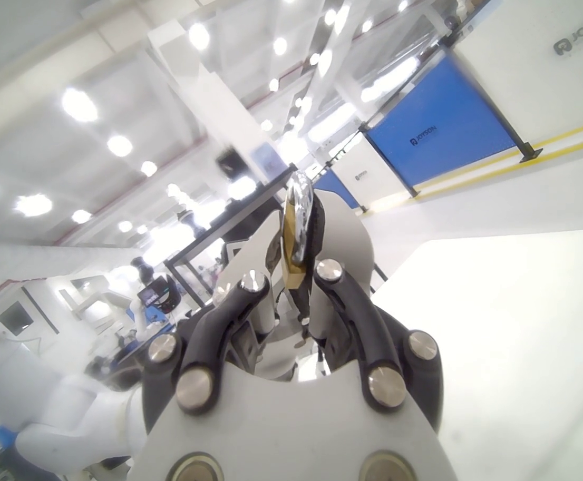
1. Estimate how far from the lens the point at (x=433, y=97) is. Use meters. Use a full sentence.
The point at (x=433, y=97) sits 2.1 meters from the camera.
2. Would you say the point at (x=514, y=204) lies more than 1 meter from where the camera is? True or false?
true
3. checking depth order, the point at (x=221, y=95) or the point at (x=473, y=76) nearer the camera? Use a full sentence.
Of the point at (x=221, y=95) and the point at (x=473, y=76), the shallower in depth is the point at (x=473, y=76).
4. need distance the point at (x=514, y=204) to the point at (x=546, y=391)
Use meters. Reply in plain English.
Straight-line distance, the point at (x=514, y=204) to the point at (x=546, y=391): 1.9 meters.
